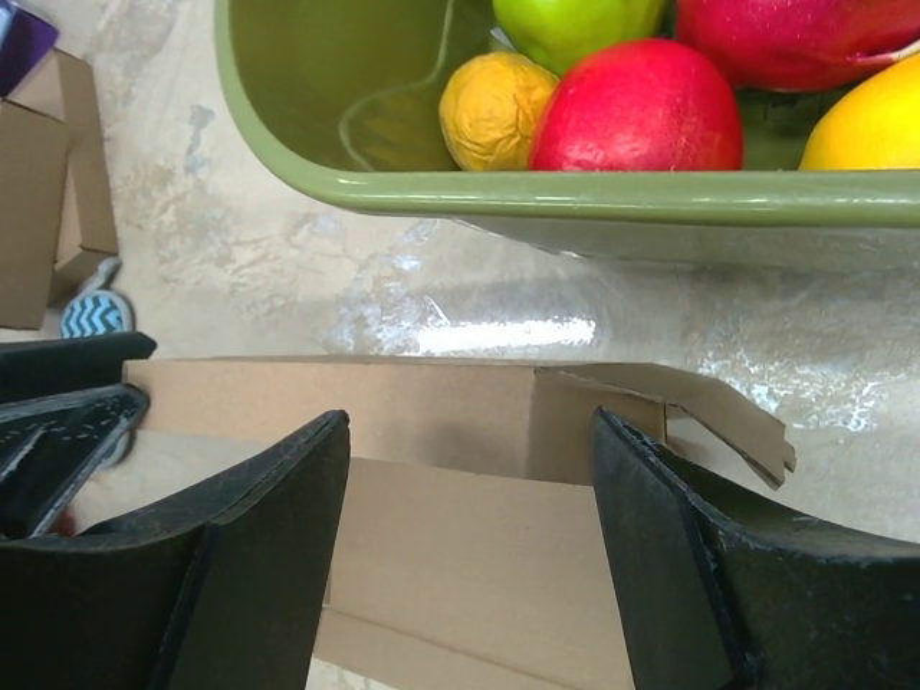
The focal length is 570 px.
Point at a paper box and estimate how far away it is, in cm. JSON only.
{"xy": [33, 140], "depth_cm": 46.1}
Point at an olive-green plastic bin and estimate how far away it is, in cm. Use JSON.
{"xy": [334, 82], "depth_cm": 20.6}
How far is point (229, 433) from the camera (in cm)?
21.0
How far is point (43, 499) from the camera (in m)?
0.226
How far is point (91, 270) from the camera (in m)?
0.496
